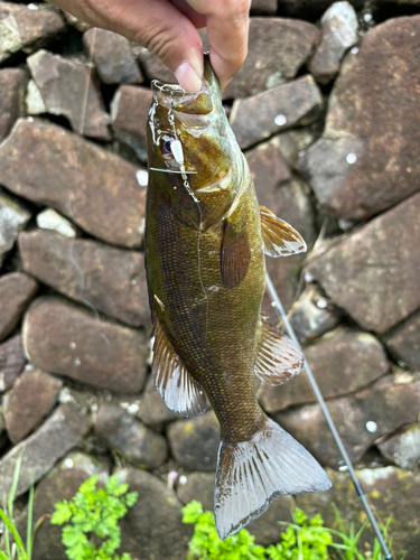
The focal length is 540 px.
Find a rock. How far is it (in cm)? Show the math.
Position in the image: (330, 370)
Edge pixels: (262, 403), (381, 345)
Apparent span = sqrt((381 - 262)^2 + (403 - 345)^2) = 132 px
Real span: about 15.0 cm
Depth = focal length * real span / apparent span = 540 * 15.0 / 132 = 61.4 cm
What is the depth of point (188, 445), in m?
0.654
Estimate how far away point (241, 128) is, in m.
0.586
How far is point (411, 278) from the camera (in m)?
0.582
